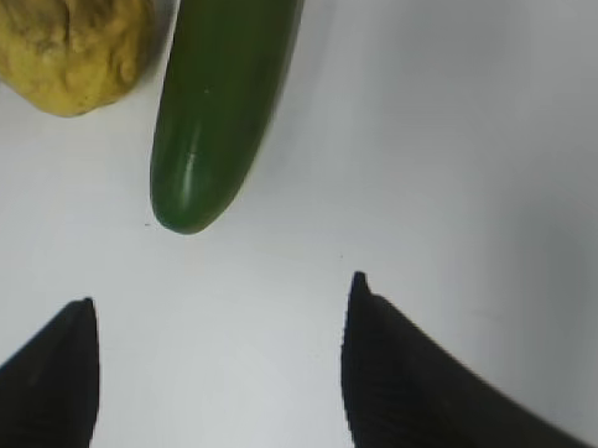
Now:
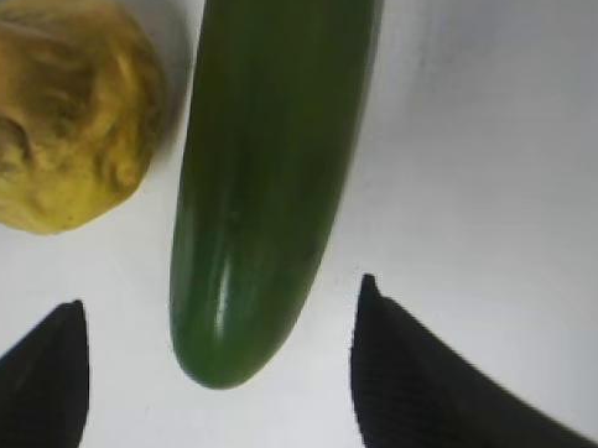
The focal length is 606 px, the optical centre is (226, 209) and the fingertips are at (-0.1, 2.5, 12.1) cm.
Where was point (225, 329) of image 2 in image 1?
[193, 181]
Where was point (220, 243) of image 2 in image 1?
[193, 112]
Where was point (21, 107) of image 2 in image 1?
out of view
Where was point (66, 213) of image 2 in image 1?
[83, 93]
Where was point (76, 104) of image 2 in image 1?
[103, 6]
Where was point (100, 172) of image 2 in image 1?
[111, 63]
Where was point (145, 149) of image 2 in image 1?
[140, 57]
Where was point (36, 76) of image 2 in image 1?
out of view
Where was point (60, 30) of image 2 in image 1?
out of view
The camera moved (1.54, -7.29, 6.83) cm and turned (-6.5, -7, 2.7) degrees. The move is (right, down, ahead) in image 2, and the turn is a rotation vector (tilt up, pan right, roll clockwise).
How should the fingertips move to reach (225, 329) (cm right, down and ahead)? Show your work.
In image 1: (193, 181)
Lens distortion: small
Corrected for the turn = (193, 181) rotated by (6.5, 7, -2.7) degrees = (264, 111)
Disparity in y = 111 − 329 = -218 px
Pixels from centre = 111 − 209 = -98 px
Depth = (focal length × move down − pixels from centre × move ahead) ÷ disparity = (606 × (-7.29) − (-98) × 6.83) ÷ (-218) = (-4417.74 − (-669.34)) ÷ (-218) = -3748.4 ÷ (-218) = 17.2 cm
Right of the camera = (x − centre x) × depth ÷ focal length = (225 − 226) × 17.2 ÷ 606 = 0.0 cm
Down from the camera = (y − centre y) × depth ÷ focal length = (329 − 209) × 17.2 ÷ 606 = 3.4 cm
From the fingertips = (right, down, depth) − fingertips = (0.0, 3.4, 17.2) − (-0.1, 2.5, 12.1) = (0.1, 0.9, 5.1) cm
Between the fingers? no
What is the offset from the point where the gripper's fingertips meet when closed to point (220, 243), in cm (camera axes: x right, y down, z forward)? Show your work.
In image 1: (193, 112)
Lens distortion: small
Corrected for the turn = (193, 112) rotated by (6.5, 7, -2.7) degrees = (261, 40)
Disparity in y = 40 − 243 = -203 px
Pixels from centre = 40 − 209 = -169 px
Depth = (focal length × move down − pixels from centre × move ahead) ÷ disparity = (606 × (-7.29) − (-169) × 6.83) ÷ (-203) = (-4417.74 − (-1154.27)) ÷ (-203) = -3263.47 ÷ (-203) = 16.1 cm
Right of the camera = (x − centre x) × depth ÷ focal length = (220 − 226) × 16.1 ÷ 606 = -0.2 cm
Down from the camera = (y − centre y) × depth ÷ focal length = (243 − 209) × 16.1 ÷ 606 = 0.9 cm
From the fingertips = (right, down, depth) − fingertips = (-0.2, 0.9, 16.1) − (-0.1, 2.5, 12.1) = (-0.1, -1.6, 4.0) cm
Between the fingers? no
